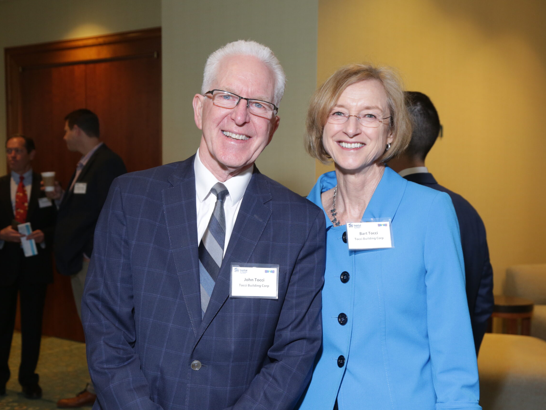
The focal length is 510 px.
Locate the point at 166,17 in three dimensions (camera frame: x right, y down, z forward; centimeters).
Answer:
(-78, -137, 374)

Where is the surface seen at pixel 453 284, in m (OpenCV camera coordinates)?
(0.51, 0.23, 1.43)

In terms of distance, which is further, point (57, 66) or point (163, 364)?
point (57, 66)

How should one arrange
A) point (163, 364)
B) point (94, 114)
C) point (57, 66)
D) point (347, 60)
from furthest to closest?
point (57, 66) → point (94, 114) → point (347, 60) → point (163, 364)

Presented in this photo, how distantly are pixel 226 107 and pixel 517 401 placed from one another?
8.43 ft

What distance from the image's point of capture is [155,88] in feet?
15.7

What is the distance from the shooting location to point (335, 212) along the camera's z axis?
5.64 ft

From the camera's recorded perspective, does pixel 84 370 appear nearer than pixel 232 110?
No

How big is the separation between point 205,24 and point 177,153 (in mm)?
918

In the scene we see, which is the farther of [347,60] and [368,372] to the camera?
[347,60]

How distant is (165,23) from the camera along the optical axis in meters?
3.75

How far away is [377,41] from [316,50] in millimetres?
834

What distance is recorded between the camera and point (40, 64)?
5.45 metres

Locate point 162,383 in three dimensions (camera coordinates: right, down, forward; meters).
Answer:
(-0.31, 0.49, 1.42)

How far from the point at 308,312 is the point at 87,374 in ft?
11.4

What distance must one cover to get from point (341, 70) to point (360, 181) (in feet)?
1.20

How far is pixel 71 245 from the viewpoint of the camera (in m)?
3.62

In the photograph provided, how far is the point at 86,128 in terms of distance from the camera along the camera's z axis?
3910 millimetres

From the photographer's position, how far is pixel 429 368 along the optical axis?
58.2 inches

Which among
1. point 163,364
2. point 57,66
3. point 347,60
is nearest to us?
point 163,364

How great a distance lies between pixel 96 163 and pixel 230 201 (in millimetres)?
2450

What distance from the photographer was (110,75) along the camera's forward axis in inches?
198

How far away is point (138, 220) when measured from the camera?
1468 millimetres
